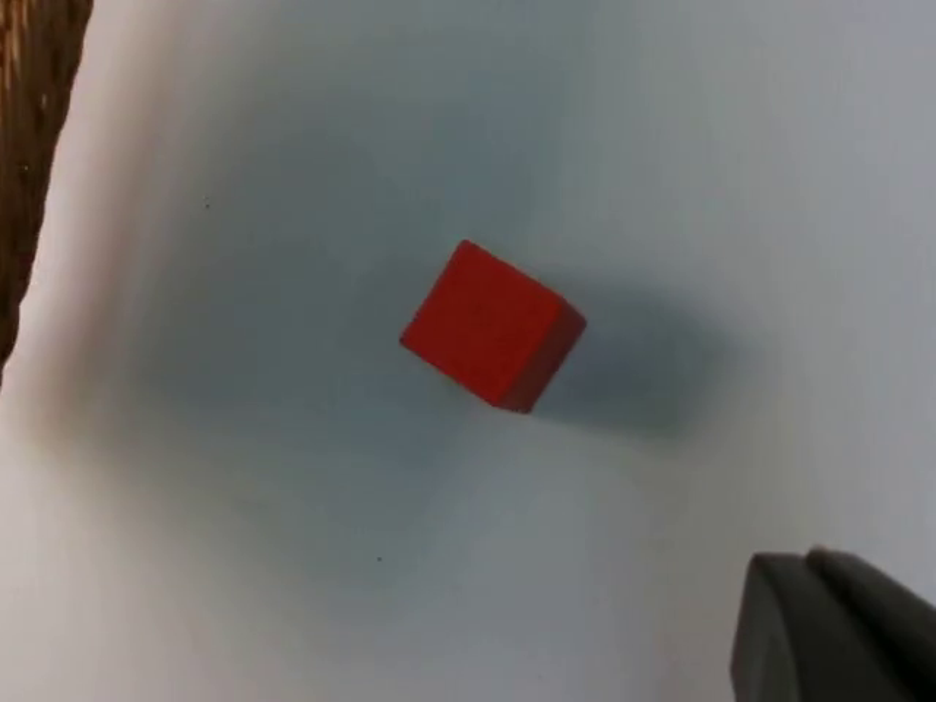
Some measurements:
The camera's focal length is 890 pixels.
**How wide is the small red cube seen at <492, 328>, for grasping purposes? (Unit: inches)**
2.5 in

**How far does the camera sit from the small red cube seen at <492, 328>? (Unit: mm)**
344 mm

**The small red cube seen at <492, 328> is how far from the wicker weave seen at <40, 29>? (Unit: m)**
0.248 m

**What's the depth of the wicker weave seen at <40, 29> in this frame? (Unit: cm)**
40.0 cm

